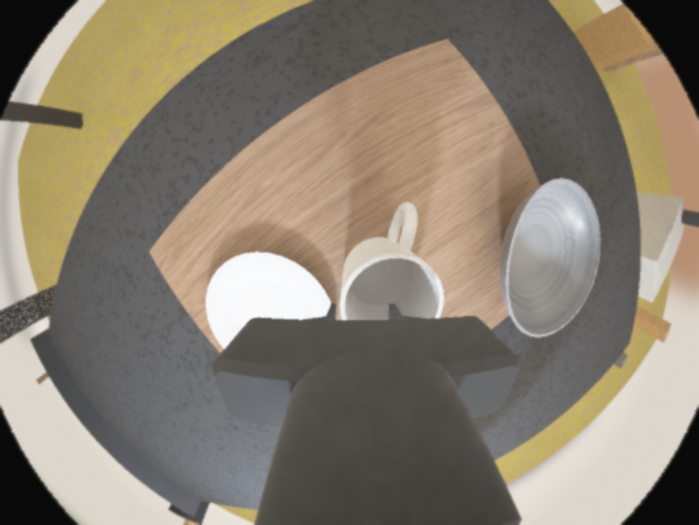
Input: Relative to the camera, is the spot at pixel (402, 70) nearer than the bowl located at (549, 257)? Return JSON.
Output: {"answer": true}
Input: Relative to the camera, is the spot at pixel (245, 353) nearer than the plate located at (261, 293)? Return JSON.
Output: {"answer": true}
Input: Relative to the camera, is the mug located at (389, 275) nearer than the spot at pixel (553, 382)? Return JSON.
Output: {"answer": true}
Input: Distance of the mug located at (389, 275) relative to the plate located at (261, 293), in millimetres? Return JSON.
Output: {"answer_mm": 141}
